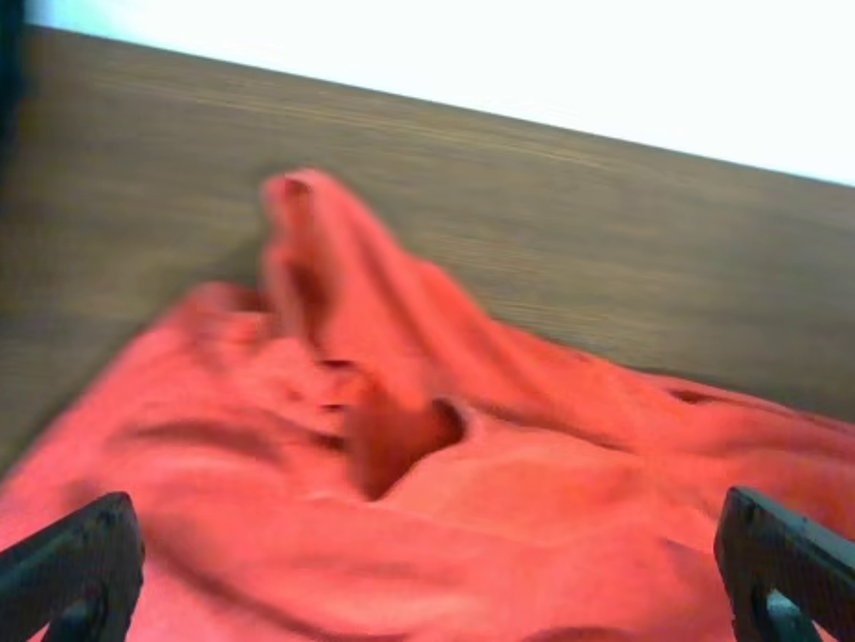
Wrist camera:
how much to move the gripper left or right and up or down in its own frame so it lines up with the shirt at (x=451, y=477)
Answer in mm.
right by 7 millimeters and down by 83 millimeters
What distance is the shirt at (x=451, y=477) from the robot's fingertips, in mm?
134 millimeters
